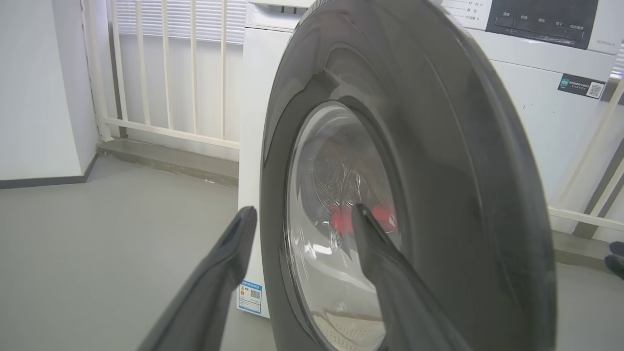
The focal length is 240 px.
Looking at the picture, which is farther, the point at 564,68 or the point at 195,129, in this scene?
the point at 195,129

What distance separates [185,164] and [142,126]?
1.091 ft

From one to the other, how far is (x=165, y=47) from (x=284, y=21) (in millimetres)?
977

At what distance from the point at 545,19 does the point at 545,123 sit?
0.502 feet

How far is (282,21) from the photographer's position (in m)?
0.396

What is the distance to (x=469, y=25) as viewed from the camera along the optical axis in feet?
1.116

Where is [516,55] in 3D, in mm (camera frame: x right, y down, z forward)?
(307, -168, 335)

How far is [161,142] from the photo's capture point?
4.352 feet

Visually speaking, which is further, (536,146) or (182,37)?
(182,37)

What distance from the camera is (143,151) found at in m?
1.293

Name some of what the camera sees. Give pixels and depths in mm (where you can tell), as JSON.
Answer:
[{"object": "dark shoe", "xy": [614, 258]}, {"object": "white railing", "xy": [166, 72], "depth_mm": 1121}]

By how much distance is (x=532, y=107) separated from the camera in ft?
1.136

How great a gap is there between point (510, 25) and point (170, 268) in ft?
3.361

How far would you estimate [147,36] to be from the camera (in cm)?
107.2

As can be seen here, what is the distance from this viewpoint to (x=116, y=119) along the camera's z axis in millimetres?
1241

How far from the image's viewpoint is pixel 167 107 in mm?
1190

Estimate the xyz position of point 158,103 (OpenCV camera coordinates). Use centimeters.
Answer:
(-79.5, -33.9, 119.9)
